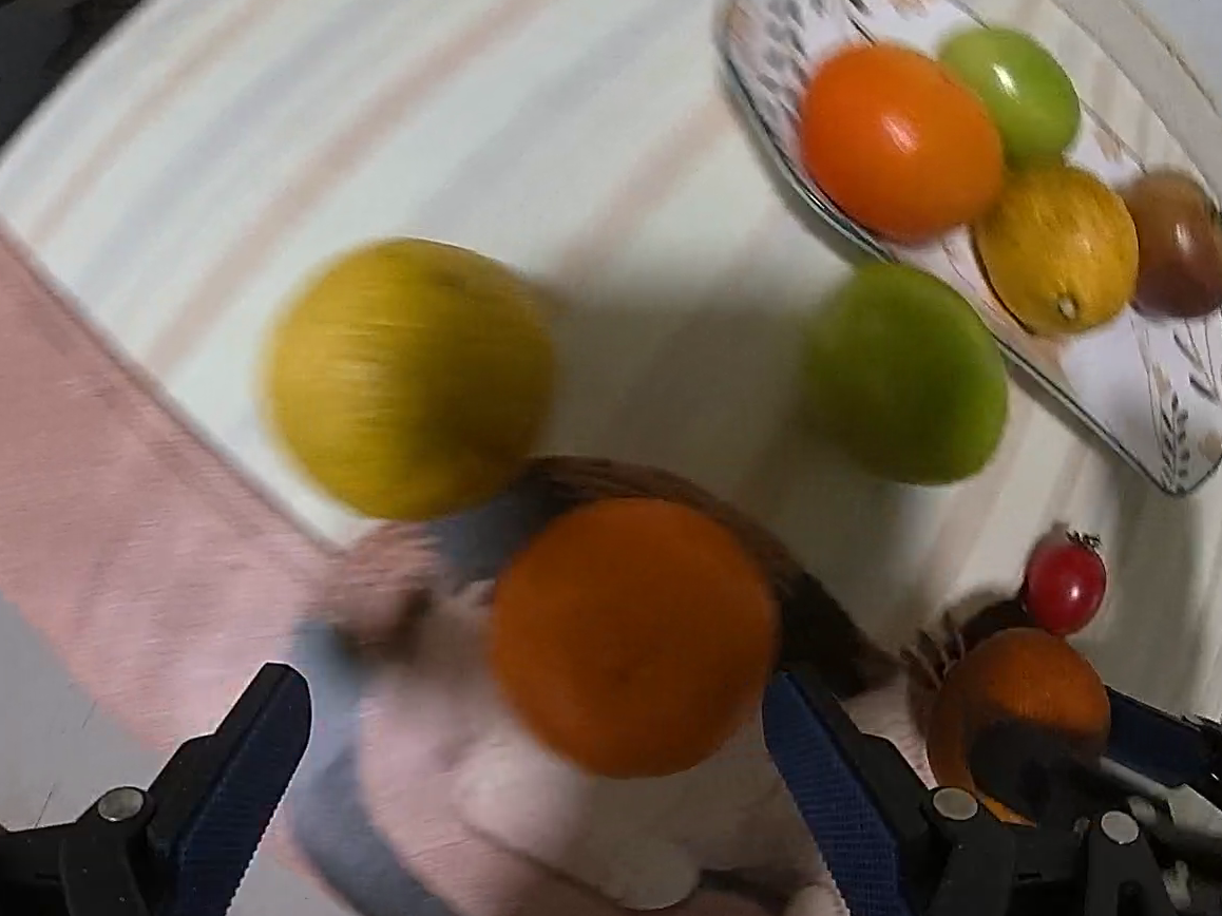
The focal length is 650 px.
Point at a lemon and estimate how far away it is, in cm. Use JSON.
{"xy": [408, 380], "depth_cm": 10.9}
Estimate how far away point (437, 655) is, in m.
0.164
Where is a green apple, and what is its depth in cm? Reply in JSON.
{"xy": [1024, 90], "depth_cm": 13.3}
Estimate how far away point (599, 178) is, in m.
0.177
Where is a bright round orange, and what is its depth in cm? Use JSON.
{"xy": [636, 628], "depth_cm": 11.9}
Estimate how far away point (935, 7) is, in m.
0.168
